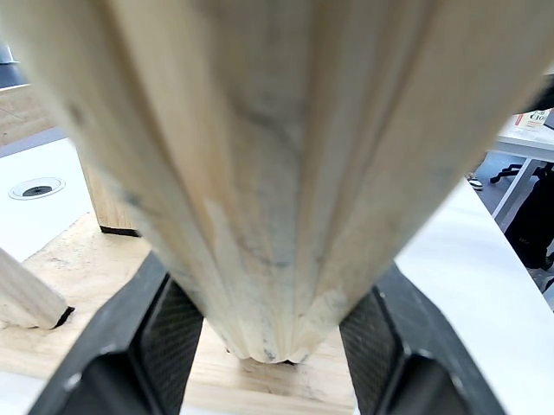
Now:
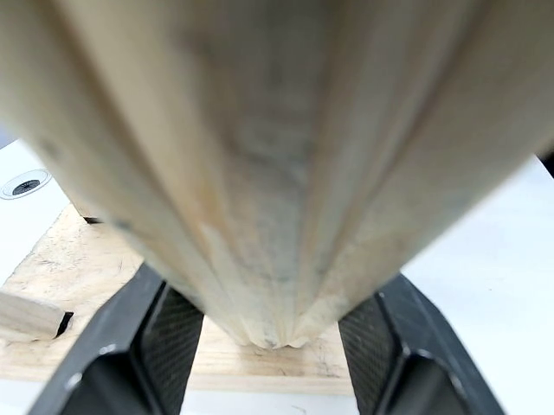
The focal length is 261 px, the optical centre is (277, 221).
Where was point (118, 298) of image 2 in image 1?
on the gripper
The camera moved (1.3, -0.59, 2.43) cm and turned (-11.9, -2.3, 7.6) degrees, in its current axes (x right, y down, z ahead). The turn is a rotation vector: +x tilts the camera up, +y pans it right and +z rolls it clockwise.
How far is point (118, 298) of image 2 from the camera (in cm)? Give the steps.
Same point in image 1: it moves with the camera, so can't triangulate
Depth ≈ 6.0 cm
